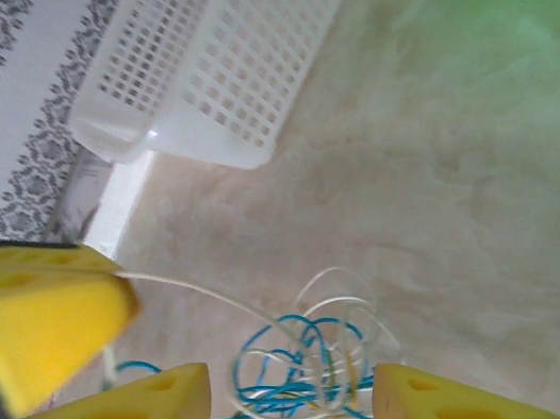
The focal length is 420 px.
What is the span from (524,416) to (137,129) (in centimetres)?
43.6

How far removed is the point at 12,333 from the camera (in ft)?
0.342

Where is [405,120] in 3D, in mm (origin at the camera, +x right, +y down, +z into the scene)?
(73, -52, 245)

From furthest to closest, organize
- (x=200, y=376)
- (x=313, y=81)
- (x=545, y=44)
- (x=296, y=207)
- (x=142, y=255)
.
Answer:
(x=142, y=255)
(x=313, y=81)
(x=296, y=207)
(x=545, y=44)
(x=200, y=376)

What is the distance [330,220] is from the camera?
25.9 centimetres

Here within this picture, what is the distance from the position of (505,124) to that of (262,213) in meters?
0.173

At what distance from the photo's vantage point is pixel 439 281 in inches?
7.61

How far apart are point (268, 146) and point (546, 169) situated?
0.190 meters

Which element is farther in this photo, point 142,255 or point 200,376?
point 142,255

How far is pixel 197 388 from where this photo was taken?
0.265 ft

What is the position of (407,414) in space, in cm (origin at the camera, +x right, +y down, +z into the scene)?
(2.1, 3.5, 6.8)

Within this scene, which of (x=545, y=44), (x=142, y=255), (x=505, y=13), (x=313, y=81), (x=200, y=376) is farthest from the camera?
(x=142, y=255)

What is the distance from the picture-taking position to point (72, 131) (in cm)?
39.2

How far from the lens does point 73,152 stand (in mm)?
680

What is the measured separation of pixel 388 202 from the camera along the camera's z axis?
0.762ft

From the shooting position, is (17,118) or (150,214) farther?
(17,118)

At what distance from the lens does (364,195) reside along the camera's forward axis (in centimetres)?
24.7

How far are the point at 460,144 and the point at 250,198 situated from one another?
16.8 centimetres

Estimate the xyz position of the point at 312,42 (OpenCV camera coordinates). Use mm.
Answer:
(24, -124, 315)

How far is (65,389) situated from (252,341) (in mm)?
316

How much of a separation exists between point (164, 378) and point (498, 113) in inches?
7.65

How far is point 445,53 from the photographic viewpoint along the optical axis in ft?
0.788

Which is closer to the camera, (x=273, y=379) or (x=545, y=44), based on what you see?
(x=545, y=44)
